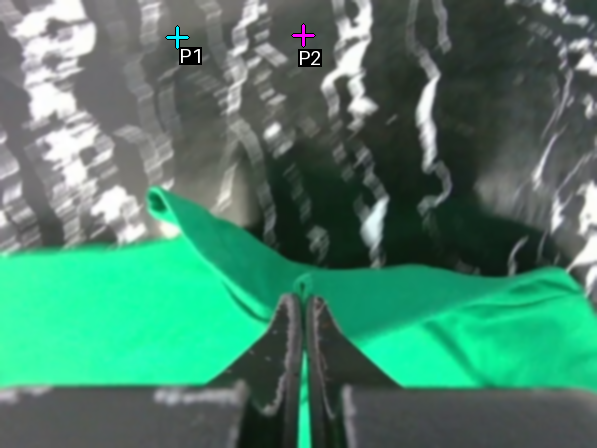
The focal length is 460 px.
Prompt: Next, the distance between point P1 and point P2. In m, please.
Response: Approx. 0.082m

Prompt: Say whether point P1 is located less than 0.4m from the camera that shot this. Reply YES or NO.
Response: YES

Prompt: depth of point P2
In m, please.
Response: Approx. 0.270m

